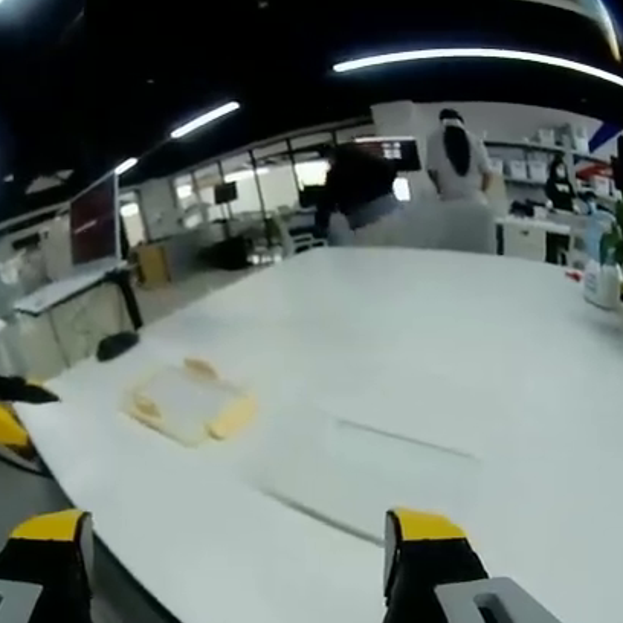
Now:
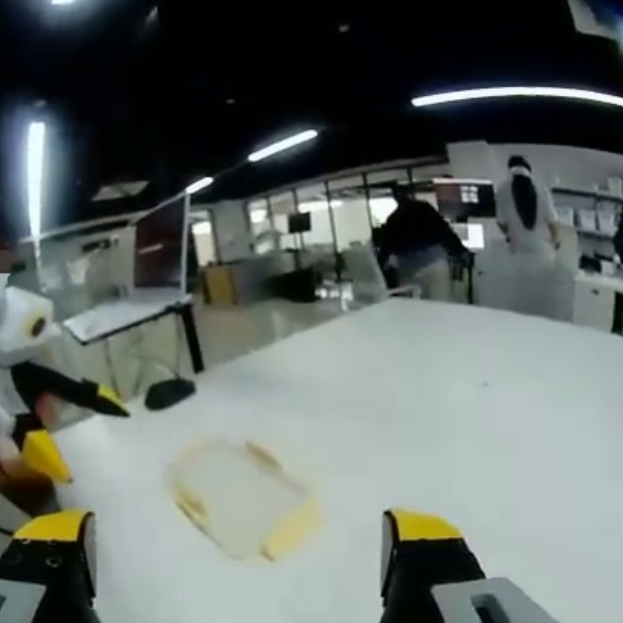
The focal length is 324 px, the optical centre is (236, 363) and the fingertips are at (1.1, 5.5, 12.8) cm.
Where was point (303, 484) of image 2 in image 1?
[243, 387]
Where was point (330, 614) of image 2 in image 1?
[276, 470]
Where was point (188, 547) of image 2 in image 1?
[146, 446]
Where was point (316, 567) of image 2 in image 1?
[259, 438]
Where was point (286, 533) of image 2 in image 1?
[231, 418]
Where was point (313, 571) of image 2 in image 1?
[257, 442]
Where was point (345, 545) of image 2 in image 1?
[282, 421]
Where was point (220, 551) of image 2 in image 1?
[175, 443]
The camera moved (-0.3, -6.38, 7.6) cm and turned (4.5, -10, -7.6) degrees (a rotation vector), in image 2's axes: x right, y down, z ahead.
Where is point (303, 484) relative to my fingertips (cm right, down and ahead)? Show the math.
In image 1: (243, 387)
Lens distortion: too large to triangulate
Estimated depth ≈ 32.3 cm
Right of the camera ≈ 7.1 cm
Down from the camera ≈ 13.0 cm
From the fingertips = (right, down, depth) - fingertips = (7.1, 13.0, 32.3) - (1.1, 5.5, 12.8) = (6.0, 7.5, 19.5) cm
Between the fingers? no
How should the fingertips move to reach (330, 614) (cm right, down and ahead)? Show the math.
In image 1: (276, 470)
Lens distortion: too large to triangulate
Estimated depth ≈ 17.7 cm
Right of the camera ≈ 6.9 cm
Down from the camera ≈ 18.5 cm
From the fingertips = (right, down, depth) - fingertips = (6.9, 18.5, 17.7) - (1.1, 5.5, 12.8) = (5.8, 13.0, 4.9) cm
Between the fingers? no
